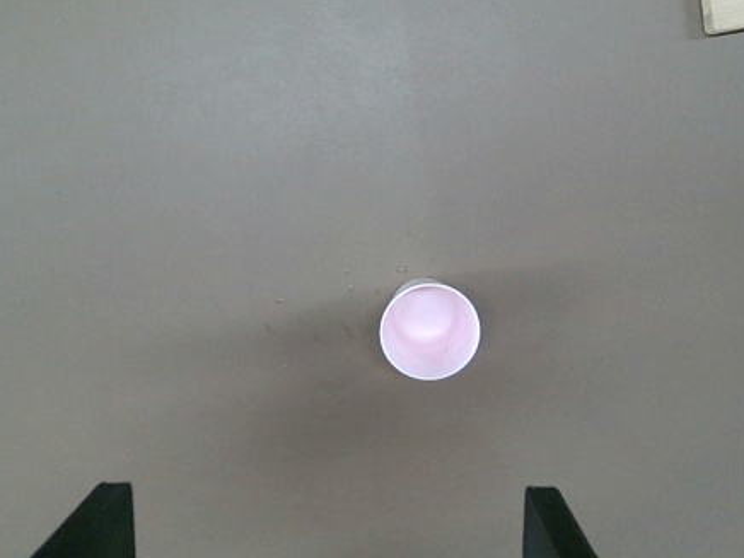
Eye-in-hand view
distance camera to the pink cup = 0.586 metres
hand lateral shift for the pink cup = 0.060 metres to the right
